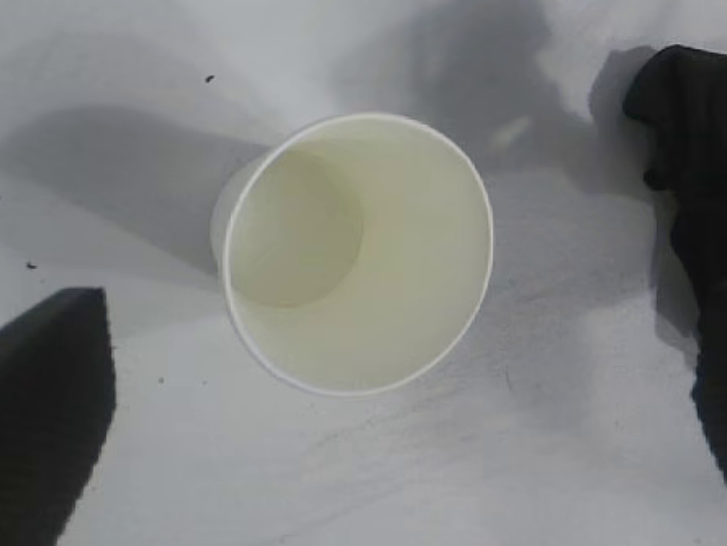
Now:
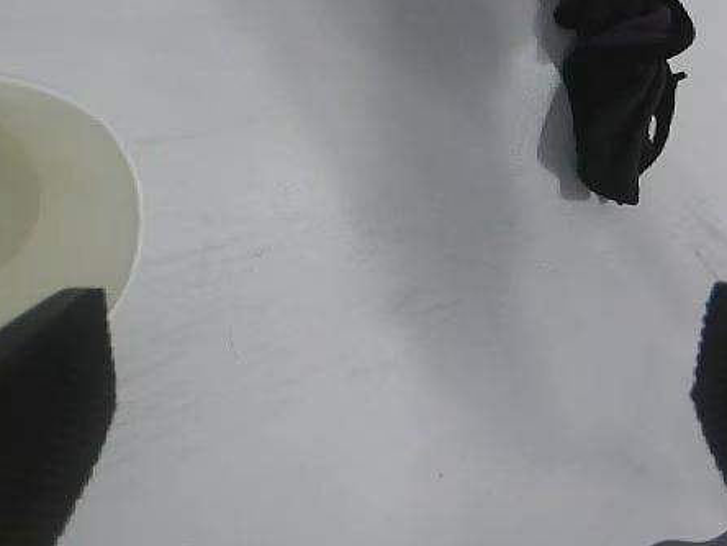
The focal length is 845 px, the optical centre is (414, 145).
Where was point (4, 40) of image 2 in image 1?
[344, 96]
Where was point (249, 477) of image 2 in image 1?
[523, 513]
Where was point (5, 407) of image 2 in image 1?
on the gripper
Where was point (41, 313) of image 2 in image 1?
on the gripper
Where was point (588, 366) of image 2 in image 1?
out of view
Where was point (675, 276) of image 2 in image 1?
out of view
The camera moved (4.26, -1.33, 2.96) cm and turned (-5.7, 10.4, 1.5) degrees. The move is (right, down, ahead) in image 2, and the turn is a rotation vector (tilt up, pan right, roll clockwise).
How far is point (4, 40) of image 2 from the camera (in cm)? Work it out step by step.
Match in image 1: (344, 96)
Lens distortion: small
Without the rotation = (344, 96) rotated by (5.7, -10.4, -1.5) degrees = (181, 12)
Disparity in x = 181 - 4 = 177 px
Pixels from centre = 181 - 414 = -233 px
Depth = (focal length * move right - pixels from centre * move ahead) / disparity = (845 * 4.26 - (-233) * 2.96) / 177 = (3599.7 - (-689.68)) / 177 = 4289.38 / 177 = 24.2 cm
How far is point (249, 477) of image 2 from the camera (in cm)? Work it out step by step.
Match in image 1: (523, 513)
Lens distortion: small
Without the rotation = (523, 513) rotated by (5.7, -10.4, -1.5) degrees = (376, 414)
Disparity in x = 376 - 249 = 127 px
Pixels from centre = 376 - 414 = -38 px
Depth = (focal length * move right - pixels from centre * move ahead) / disparity = (845 * 4.26 - (-38) * 2.96) / 127 = (3599.7 - (-112.48)) / 127 = 3712.18 / 127 = 29.2 cm
